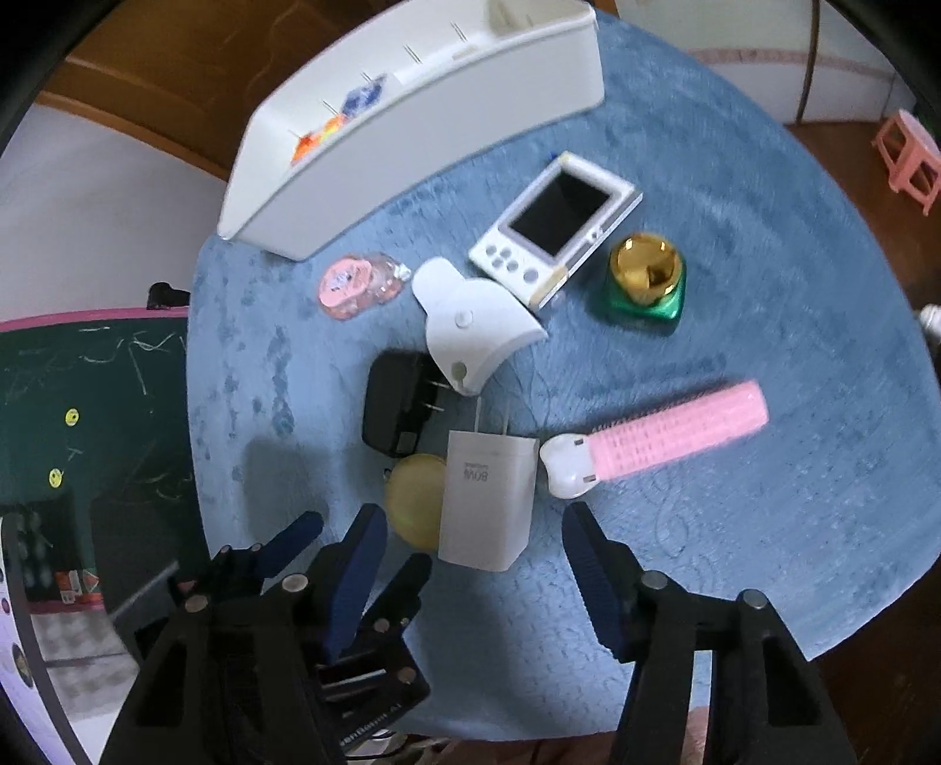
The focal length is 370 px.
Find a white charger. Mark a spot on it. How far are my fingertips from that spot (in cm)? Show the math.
Where the fingertips would meet: pixel (479, 516), depth ≈ 12.9 cm
White charger: pixel (488, 500), depth ≈ 13.2 cm
Forward = object depth - fingertip depth = 13.2 - 12.9 = 0.3 cm
Right of the fingertips ≈ 0.3 cm
Down from the fingertips ≈ -0.5 cm
Total distance = √(forward² + right² + down²) = √(0.3² + 0.3² + (-0.5)²) = 0.7 cm
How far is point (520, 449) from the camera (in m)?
0.135
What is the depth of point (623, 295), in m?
0.137
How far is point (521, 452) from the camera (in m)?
0.135
